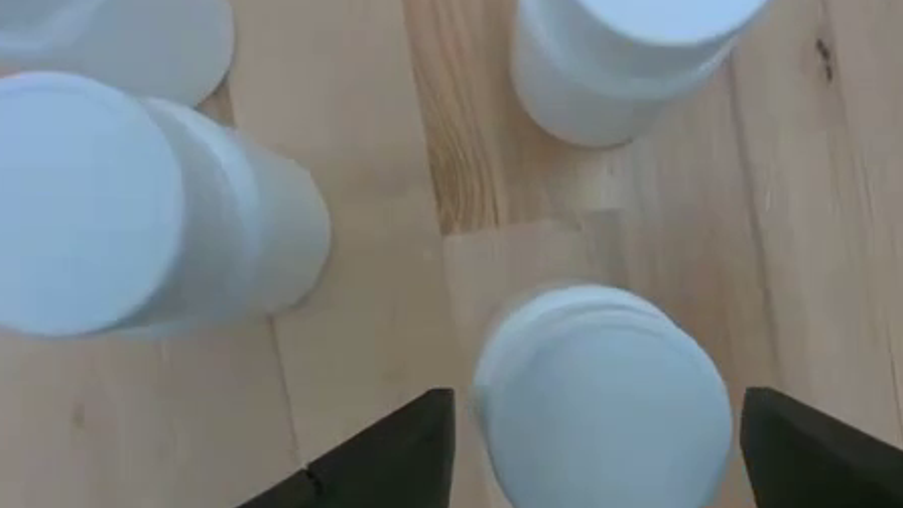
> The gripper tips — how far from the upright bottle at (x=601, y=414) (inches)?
0.6 in.
